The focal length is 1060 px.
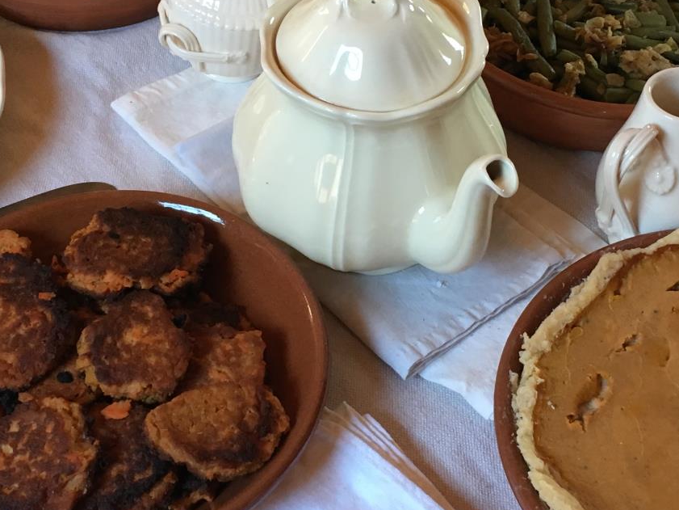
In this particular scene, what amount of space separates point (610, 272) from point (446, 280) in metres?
0.12

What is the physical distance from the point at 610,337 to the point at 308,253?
0.21 m

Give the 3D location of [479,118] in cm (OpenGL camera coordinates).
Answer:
(9, 9, -71)

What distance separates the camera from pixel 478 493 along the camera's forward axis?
0.67 m

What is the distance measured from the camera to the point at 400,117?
0.64 metres

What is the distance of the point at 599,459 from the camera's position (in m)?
0.62

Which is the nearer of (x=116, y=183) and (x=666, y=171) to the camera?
(x=666, y=171)

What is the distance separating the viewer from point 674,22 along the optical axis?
886mm

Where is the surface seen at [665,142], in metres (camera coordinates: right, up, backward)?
(0.21, 0.07, -0.69)

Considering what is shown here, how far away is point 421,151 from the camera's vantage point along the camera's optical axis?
678 millimetres

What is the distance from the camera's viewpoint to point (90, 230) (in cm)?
72

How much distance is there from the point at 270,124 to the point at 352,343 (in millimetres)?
163

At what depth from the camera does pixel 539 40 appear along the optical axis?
0.87 meters

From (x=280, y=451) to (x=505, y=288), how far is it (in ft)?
0.72

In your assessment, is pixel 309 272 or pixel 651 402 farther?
pixel 309 272

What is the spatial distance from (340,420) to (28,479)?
192 millimetres

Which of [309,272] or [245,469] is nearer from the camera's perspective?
[245,469]

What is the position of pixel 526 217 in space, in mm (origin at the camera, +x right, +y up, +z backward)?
(142, 29, -805)

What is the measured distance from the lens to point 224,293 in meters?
0.74

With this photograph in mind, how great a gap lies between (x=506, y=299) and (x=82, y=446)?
310 mm

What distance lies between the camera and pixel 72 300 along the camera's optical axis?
2.34 ft
